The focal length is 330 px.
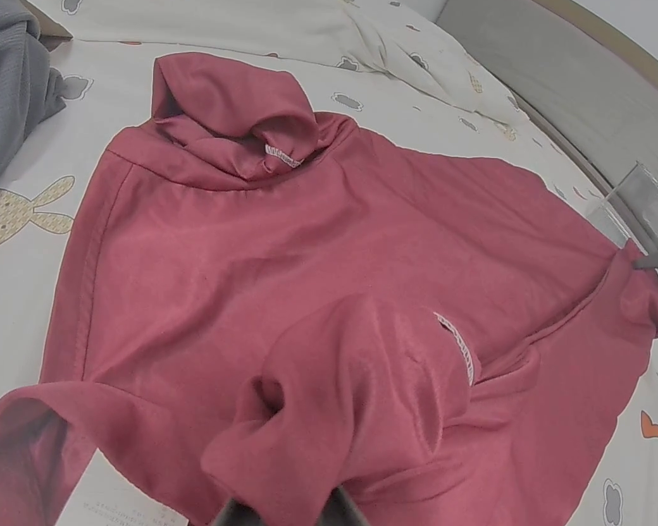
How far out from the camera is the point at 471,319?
23.2cm

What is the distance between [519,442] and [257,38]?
568 mm

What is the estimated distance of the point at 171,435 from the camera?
4.19 inches

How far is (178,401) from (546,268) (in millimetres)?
362

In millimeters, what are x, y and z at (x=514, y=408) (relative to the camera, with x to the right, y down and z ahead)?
(123, 91, 188)

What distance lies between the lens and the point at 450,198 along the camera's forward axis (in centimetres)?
33.1

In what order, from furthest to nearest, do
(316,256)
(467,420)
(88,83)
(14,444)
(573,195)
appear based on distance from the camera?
(573,195) → (88,83) → (316,256) → (467,420) → (14,444)

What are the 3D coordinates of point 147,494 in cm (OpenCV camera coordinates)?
(-6.7, 8.6, 9.3)

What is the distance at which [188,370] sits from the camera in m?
0.134

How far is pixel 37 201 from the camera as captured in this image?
16.5 cm

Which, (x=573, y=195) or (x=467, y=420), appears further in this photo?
(x=573, y=195)

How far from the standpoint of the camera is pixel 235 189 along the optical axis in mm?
225

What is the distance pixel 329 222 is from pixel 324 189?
1.22 inches

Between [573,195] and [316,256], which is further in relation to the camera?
[573,195]

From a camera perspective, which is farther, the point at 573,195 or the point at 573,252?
the point at 573,195

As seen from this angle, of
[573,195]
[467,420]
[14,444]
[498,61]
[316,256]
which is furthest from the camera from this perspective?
[498,61]

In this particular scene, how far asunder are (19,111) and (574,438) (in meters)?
0.471

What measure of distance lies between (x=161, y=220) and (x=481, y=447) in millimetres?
228

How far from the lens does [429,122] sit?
1.605ft

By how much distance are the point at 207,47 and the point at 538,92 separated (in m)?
1.031

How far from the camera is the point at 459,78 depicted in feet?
1.898

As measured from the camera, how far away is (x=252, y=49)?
0.438m

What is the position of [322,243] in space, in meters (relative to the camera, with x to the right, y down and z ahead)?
(-0.004, -0.013, 0.222)
